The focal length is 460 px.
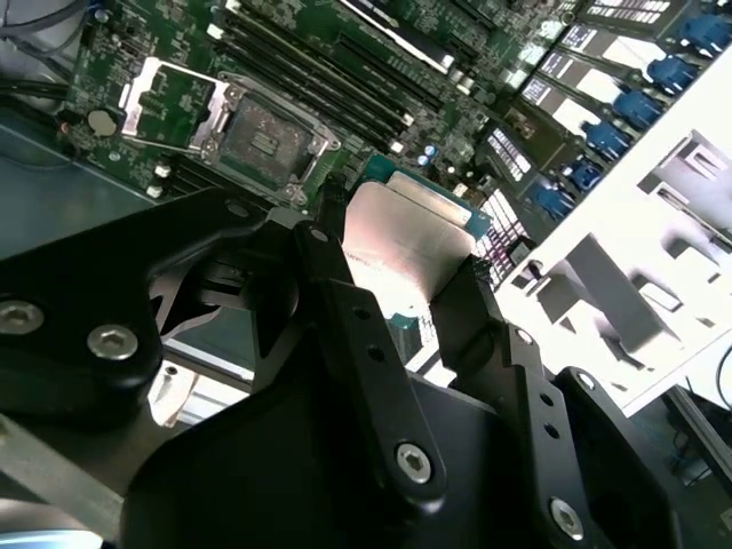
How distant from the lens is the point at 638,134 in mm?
226

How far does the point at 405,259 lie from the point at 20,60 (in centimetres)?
36.9

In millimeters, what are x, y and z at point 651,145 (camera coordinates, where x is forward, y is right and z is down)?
(209, 134, -59)

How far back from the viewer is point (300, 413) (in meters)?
0.071

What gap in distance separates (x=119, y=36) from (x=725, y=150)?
485 millimetres

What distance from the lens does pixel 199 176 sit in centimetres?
37.1

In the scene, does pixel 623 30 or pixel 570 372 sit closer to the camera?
pixel 570 372

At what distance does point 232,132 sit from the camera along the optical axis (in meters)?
0.351

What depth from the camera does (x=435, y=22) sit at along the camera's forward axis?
312 mm

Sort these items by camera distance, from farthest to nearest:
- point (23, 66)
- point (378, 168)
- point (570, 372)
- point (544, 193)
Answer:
1. point (23, 66)
2. point (544, 193)
3. point (378, 168)
4. point (570, 372)

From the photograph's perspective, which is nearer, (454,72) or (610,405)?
(610,405)

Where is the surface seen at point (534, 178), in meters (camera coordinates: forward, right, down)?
(0.263, 0.099, -0.054)

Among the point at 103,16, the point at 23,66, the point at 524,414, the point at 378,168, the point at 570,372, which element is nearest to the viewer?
the point at 524,414

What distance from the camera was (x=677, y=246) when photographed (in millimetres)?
423

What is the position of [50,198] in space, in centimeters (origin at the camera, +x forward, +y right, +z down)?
(31.2, -21.7, -5.1)

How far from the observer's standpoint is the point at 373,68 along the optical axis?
32.7cm

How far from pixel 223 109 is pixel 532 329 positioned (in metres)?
0.376

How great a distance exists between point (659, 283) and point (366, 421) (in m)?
0.485

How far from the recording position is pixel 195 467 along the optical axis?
0.056 m

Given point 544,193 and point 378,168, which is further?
point 544,193

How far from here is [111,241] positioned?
79 millimetres

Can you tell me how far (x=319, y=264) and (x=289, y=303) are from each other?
0.041ft

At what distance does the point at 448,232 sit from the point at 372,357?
0.238 ft
